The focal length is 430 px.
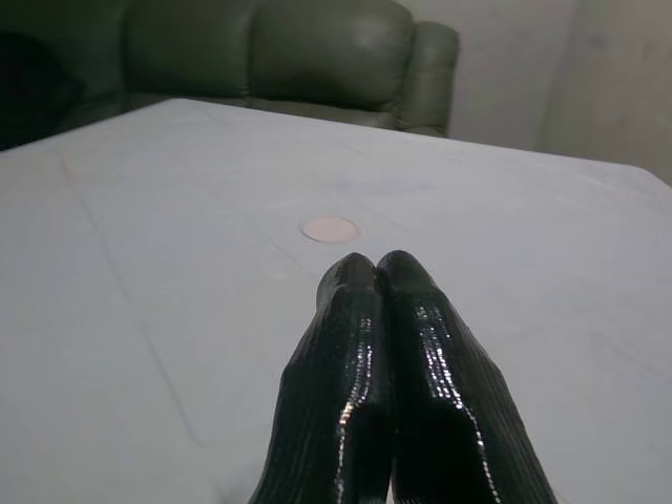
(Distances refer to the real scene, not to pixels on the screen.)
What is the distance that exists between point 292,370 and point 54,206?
351mm

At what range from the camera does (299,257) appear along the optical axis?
0.298m

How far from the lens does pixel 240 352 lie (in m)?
0.211

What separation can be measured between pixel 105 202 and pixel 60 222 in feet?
0.142

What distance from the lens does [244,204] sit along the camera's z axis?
1.220ft

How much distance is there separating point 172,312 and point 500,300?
0.197 metres

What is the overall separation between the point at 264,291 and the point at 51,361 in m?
0.110

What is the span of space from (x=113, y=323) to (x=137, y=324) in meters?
0.011

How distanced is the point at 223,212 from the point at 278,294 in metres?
0.127

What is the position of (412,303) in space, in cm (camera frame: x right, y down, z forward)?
(1.3, 1.0, 7.2)

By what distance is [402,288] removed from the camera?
77 millimetres

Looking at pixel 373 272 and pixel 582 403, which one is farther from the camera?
pixel 582 403

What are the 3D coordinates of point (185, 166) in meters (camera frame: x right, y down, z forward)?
(-0.157, -0.084, 0.449)

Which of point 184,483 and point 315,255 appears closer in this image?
point 184,483

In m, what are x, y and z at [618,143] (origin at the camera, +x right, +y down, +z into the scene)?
(0.646, -0.234, 0.968)

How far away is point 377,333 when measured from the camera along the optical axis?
68mm

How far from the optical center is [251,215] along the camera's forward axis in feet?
1.159

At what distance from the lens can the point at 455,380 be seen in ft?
0.201

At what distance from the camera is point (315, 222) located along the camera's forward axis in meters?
0.354

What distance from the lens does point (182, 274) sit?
0.267m

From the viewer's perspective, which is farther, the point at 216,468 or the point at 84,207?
the point at 84,207

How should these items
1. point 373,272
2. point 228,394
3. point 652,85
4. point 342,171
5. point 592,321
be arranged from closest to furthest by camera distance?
point 373,272 < point 228,394 < point 592,321 < point 342,171 < point 652,85

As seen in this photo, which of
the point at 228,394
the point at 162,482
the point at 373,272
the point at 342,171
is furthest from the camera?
the point at 342,171
